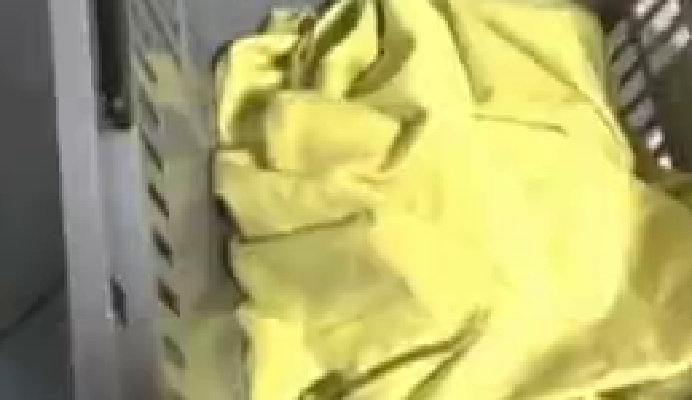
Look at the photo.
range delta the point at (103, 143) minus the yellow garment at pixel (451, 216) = -14.0 centimeters
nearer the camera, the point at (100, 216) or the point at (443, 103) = The point at (100, 216)
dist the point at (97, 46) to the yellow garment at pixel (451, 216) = 18.4 centimeters
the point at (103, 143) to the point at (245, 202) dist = 15.9 centimeters
